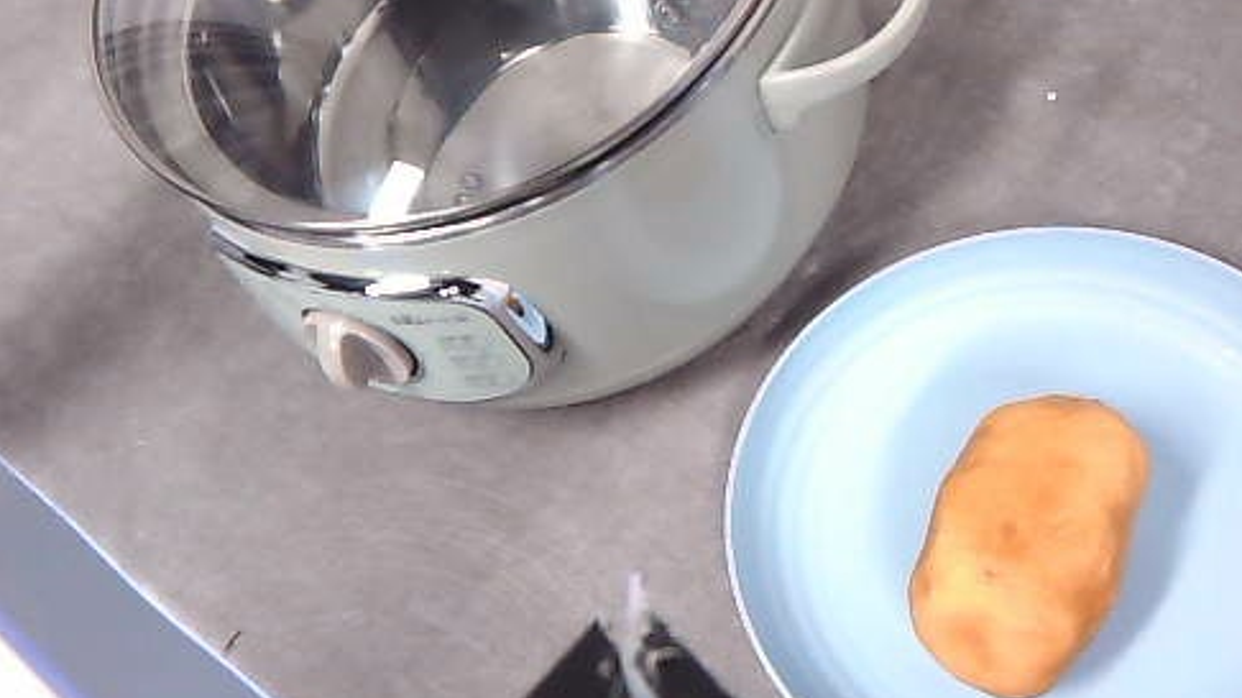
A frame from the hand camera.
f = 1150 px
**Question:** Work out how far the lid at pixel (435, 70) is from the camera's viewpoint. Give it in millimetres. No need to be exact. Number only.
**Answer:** 475

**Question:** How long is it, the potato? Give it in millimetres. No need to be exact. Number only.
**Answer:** 90

